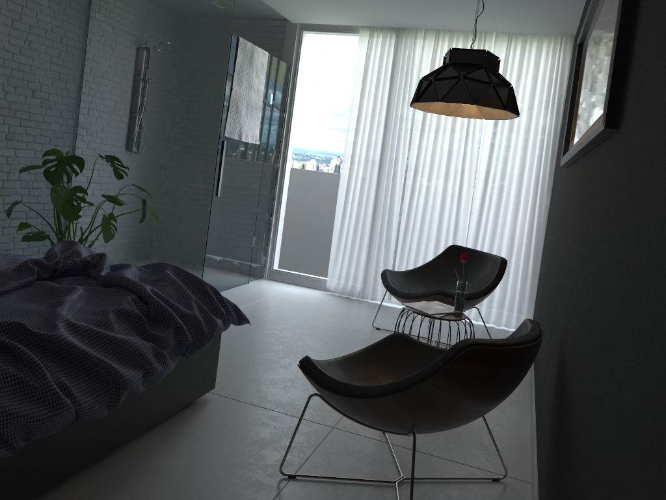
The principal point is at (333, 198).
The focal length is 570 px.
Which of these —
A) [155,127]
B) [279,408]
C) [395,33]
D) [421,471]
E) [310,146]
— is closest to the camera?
[421,471]

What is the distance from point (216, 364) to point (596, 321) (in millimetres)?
1925

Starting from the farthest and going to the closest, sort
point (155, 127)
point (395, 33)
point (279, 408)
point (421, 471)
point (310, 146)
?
point (310, 146) → point (395, 33) → point (155, 127) → point (279, 408) → point (421, 471)

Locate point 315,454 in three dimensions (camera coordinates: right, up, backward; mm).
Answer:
(-70, -1036, -2326)

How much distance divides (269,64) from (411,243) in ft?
6.71

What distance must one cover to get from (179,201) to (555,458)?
3549mm

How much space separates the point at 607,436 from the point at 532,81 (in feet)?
13.9

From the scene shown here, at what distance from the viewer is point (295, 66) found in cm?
558

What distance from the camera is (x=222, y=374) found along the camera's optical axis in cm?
305

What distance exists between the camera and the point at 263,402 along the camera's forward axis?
2.76m

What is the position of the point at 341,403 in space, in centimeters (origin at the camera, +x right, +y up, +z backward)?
(3, -69, -194)

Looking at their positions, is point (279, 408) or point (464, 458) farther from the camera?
point (279, 408)

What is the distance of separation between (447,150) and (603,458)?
13.9 ft

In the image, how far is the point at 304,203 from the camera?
562 centimetres

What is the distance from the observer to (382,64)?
5221 mm

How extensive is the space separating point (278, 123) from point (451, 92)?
2.77m

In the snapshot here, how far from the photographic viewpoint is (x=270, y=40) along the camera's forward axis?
5.73m

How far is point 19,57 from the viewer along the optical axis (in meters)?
4.32

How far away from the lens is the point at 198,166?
15.0 ft

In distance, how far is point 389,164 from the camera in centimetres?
520

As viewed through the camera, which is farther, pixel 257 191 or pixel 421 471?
pixel 257 191

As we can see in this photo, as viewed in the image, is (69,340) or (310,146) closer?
(69,340)

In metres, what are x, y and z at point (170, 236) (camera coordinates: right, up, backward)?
(-1.32, -0.30, -4.64)
